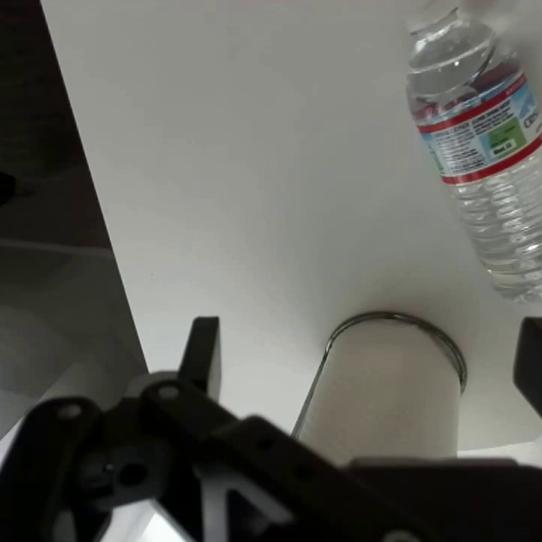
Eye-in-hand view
From the camera's view, relative to the paper towel roll at x=379, y=412, the bottle at x=473, y=106 is on the right.
To place the paper towel roll at x=379, y=412 at the label at x=479, y=141, the robot would have to move it horizontally to the right in the image.
For the paper towel roll at x=379, y=412 versus the bottle at x=473, y=106 in the camera frame, the vertical direction is down.
The answer for where the label at x=479, y=141 is vertically in the image relative to the paper towel roll at x=379, y=412 is up.
